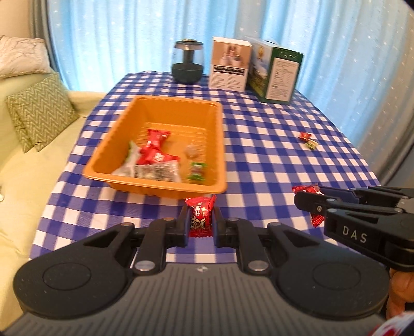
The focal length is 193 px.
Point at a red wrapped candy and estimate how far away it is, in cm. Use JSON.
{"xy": [201, 216], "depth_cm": 14.2}
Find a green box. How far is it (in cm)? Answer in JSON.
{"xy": [275, 72], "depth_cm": 54.1}
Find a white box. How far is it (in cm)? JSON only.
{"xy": [230, 68], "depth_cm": 60.8}
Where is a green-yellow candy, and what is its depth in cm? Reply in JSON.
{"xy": [312, 144], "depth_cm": 45.2}
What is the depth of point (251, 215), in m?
0.30
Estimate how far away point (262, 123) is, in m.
0.51
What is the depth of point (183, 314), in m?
0.04
